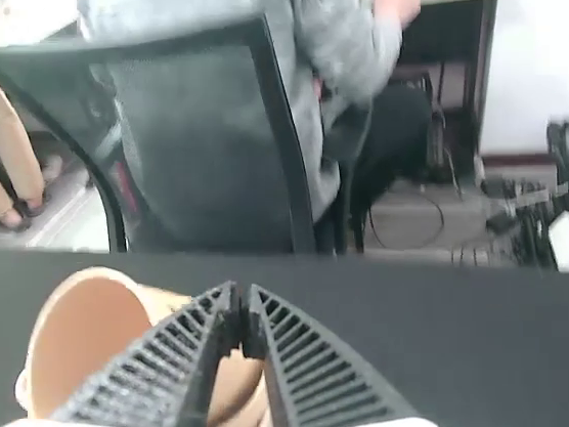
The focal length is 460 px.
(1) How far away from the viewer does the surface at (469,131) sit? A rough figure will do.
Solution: Approx. 157 cm.
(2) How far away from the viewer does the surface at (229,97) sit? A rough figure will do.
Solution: Approx. 63 cm.
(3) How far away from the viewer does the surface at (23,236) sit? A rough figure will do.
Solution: Approx. 189 cm.
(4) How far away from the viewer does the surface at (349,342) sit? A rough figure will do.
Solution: Approx. 41 cm.
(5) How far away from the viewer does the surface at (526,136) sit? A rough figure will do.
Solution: Approx. 154 cm.
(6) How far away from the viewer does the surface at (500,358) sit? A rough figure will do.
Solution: Approx. 38 cm.
